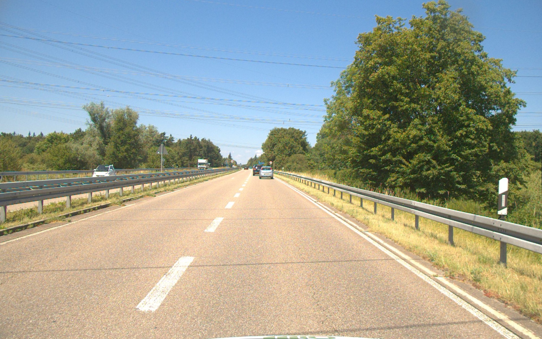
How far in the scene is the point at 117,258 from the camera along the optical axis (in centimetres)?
760

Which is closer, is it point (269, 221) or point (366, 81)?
point (269, 221)

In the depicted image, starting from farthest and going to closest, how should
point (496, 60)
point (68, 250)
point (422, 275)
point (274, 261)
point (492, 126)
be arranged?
point (496, 60)
point (492, 126)
point (68, 250)
point (274, 261)
point (422, 275)

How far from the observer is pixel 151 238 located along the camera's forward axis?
9473mm

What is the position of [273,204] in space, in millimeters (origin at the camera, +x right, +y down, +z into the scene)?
(-67, 1449, 18306)

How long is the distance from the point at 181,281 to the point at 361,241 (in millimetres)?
4544

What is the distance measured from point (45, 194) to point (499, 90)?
2189 cm

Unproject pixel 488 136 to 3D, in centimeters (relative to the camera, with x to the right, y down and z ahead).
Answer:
(1133, -151, 2425)

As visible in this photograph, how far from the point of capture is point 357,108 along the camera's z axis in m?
31.6

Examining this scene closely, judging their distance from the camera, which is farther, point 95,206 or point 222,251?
point 95,206

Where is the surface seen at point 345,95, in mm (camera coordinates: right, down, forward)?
(5513, -5344, 35765)

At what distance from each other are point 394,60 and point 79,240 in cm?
2055

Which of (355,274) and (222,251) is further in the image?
(222,251)

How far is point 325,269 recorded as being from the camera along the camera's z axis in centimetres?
692

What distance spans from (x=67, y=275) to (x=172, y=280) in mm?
1554

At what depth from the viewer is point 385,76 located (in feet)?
81.4

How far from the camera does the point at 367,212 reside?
595 inches

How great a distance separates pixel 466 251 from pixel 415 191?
62.4 feet

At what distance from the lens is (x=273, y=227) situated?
37.6 ft

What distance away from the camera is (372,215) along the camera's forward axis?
542 inches

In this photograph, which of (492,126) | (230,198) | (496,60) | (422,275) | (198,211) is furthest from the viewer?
(496,60)

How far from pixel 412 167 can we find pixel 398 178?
41.9 inches

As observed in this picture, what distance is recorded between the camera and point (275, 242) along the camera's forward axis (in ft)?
30.0
